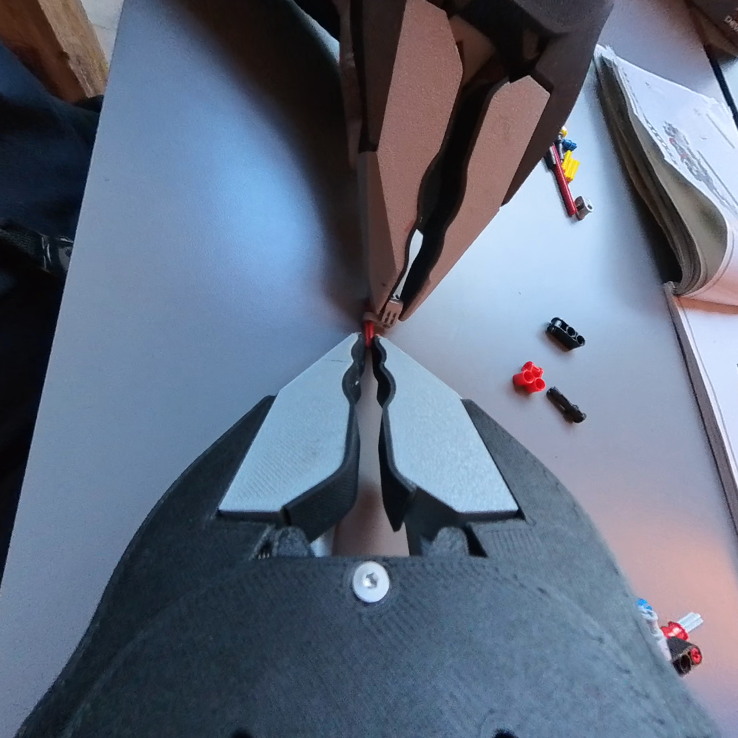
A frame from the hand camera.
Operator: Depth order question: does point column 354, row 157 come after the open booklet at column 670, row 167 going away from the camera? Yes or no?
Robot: No
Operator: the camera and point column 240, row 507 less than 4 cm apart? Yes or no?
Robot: No
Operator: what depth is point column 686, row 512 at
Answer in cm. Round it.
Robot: 19
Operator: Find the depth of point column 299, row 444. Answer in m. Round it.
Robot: 0.08
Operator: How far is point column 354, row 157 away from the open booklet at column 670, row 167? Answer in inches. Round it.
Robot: 11
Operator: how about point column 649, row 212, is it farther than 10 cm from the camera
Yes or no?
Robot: Yes
